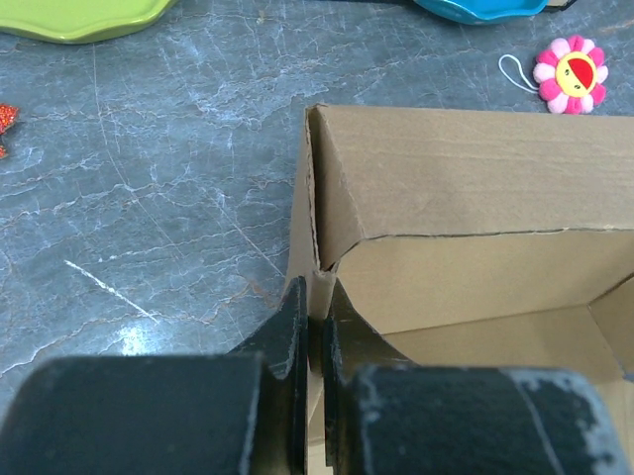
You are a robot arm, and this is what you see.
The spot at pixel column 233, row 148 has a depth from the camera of 26.9cm.
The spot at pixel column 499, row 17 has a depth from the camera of 29.8cm.
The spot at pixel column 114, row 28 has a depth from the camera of 24.2cm.
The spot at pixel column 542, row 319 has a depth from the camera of 30.5cm.
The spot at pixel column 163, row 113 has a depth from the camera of 26.1cm.
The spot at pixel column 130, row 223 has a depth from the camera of 24.5cm.
